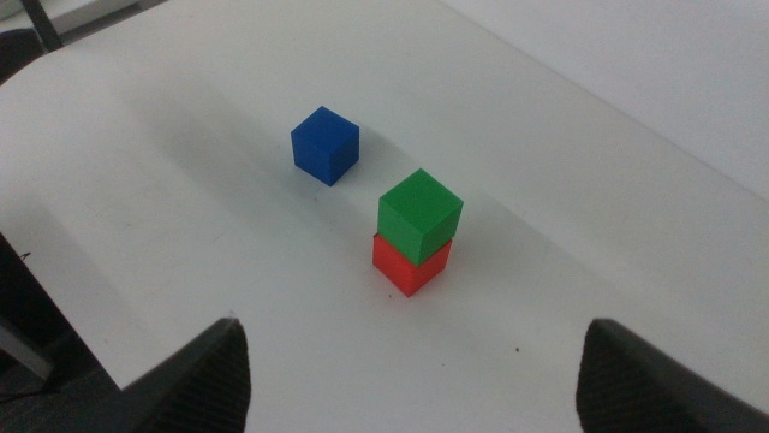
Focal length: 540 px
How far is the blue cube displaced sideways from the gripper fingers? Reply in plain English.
Measured left/right from the fingertips, the blue cube sits 0.065 meters left.
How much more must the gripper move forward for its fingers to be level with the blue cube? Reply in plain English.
The blue cube lies ahead of the gripper tips, along the gripper axis, by 0.433 meters.
